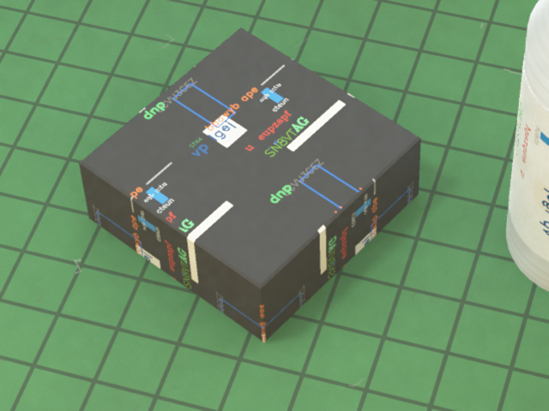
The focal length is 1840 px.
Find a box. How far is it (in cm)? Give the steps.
Pixel: (251, 181)
Edges: (149, 103), (358, 251)
Size in the image = √((358 - 149)² + (251 - 103)²) = 256 px
Real size ≈ 8.2 cm
Distance = focal length × real size / size in the image = 1840 × 8.2 / 256 = 58.9 cm
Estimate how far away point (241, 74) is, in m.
0.598
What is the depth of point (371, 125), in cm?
58.2
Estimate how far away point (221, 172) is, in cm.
57.2
